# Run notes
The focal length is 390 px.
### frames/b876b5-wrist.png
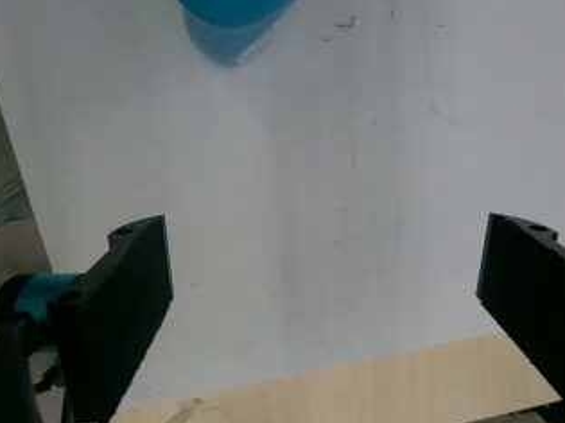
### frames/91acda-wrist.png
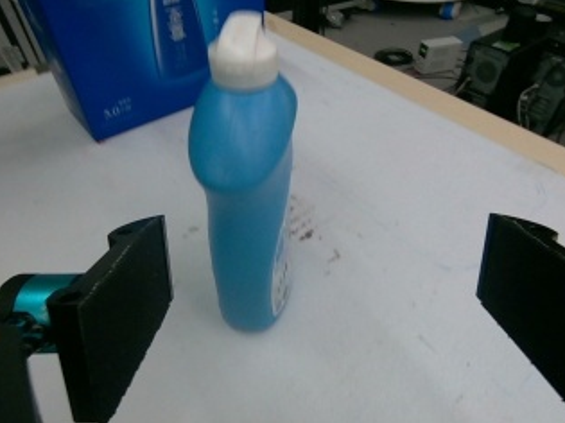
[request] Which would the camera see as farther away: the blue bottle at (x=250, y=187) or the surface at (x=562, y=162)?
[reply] The surface at (x=562, y=162).
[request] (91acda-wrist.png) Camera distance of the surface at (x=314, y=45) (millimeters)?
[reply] 652 millimetres.
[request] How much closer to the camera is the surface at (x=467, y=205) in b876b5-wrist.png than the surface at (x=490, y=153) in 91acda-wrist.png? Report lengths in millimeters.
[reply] 107 millimetres.
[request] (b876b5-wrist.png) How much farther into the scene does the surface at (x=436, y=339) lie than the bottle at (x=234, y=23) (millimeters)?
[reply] 236 millimetres.
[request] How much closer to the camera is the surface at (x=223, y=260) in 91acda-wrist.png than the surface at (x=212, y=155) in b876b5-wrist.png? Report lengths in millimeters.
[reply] 61 millimetres.
